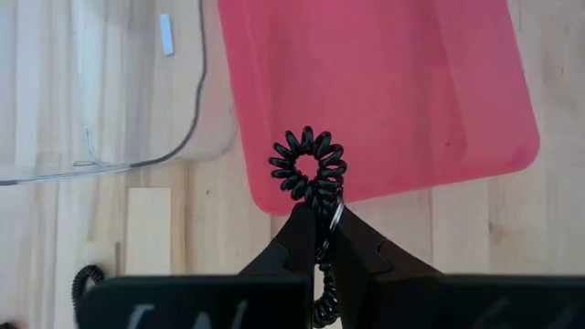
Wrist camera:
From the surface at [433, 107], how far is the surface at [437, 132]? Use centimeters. Roughly 2.4 centimeters.
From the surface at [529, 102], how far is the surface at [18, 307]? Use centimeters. Roughly 49.8 centimeters.
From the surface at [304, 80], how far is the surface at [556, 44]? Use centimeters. Roughly 21.5 centimeters.
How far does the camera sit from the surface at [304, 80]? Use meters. Estimated at 0.264 meters.
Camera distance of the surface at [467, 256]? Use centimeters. The depth is 24.6 centimeters.
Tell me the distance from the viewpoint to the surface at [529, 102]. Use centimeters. That's 24.8 centimeters.
